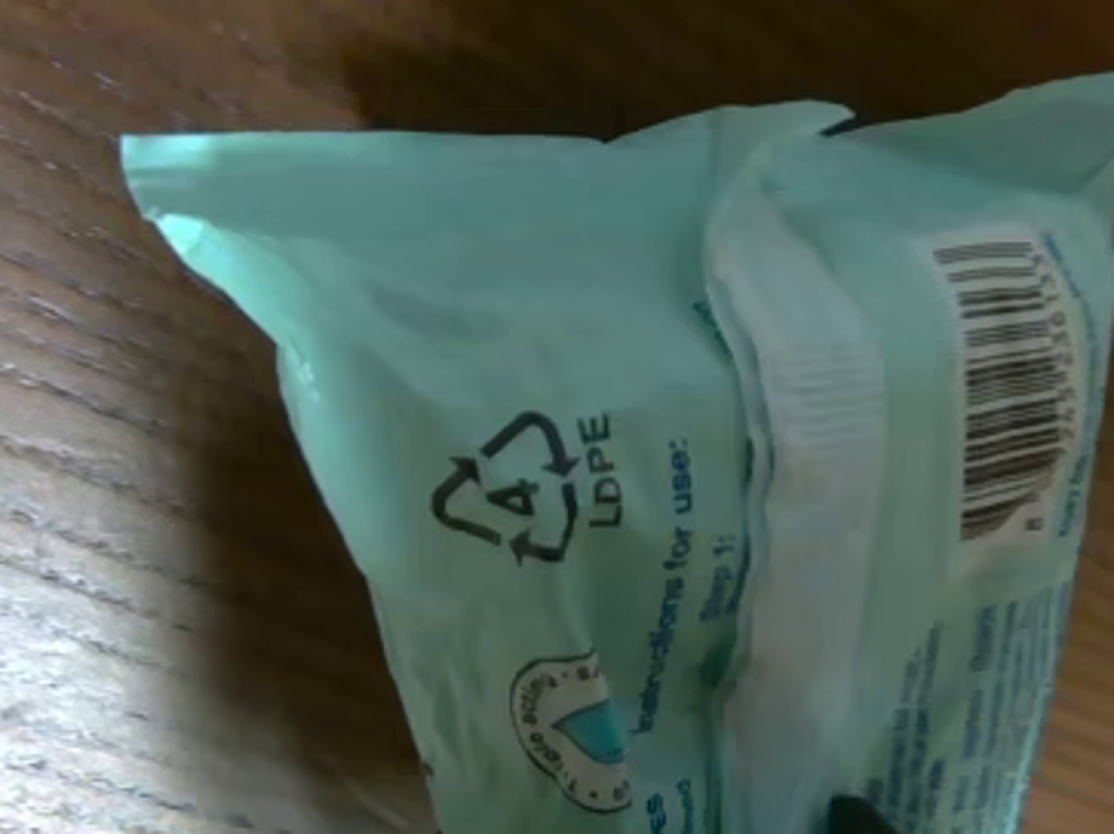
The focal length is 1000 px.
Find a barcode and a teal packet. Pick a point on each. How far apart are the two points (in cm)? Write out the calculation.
Barcode: at (1001, 283), depth: about 8.3 cm
Teal packet: at (695, 357), depth: about 7.6 cm
Offset in the image plane: about 2.7 cm
Depth offset = 8.3 - 7.6 = 0.7 cm
Total distance = sqrt(offset in the image plane^2 + depth offset^2) = sqrt(2.7^2 + 0.7^2) = 2.8 cm
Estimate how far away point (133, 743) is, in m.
0.093
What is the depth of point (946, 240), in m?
0.082
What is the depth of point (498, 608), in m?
0.073
